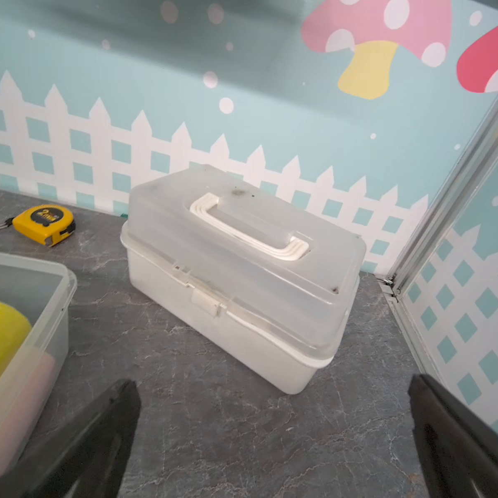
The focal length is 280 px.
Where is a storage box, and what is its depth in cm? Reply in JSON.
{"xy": [253, 268], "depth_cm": 26.5}
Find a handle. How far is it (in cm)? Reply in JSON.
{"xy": [289, 253], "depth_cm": 28.4}
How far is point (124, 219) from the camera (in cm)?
46.7
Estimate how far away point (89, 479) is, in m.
0.079
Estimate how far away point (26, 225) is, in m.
0.362
